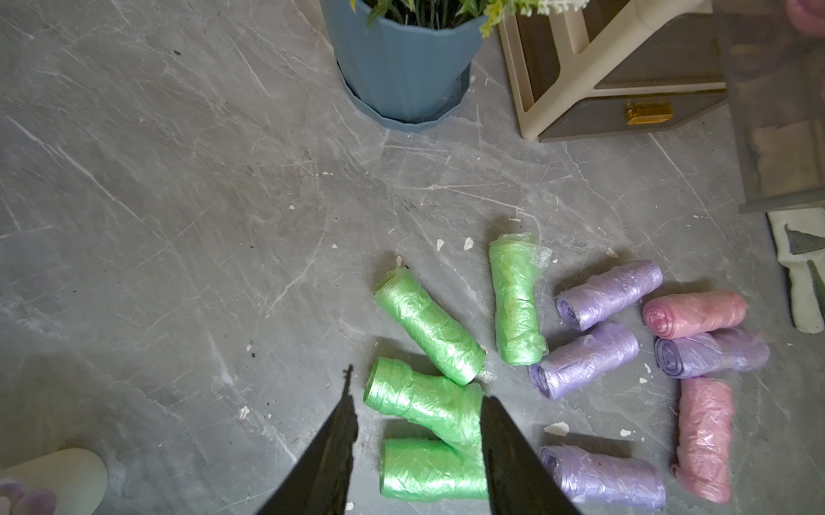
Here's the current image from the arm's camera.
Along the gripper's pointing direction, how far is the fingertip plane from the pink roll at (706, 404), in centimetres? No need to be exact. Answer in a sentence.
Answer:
The pink roll at (706, 404) lies ahead of the gripper tips, along the gripper axis, by 13 centimetres.
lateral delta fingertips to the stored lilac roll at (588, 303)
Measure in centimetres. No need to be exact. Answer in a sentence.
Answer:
To line the gripper up with the stored lilac roll at (588, 303), it needs to move 16 centimetres right.
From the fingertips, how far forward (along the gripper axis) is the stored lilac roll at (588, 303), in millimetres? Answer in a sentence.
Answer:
The gripper's remaining advance to be level with the stored lilac roll at (588, 303) is 155 millimetres.
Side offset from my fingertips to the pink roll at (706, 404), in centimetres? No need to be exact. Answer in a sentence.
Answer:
Measured sideways from the fingers, the position of the pink roll at (706, 404) is 29 centimetres right.
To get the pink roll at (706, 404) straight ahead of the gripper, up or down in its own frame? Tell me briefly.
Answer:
Shift down.
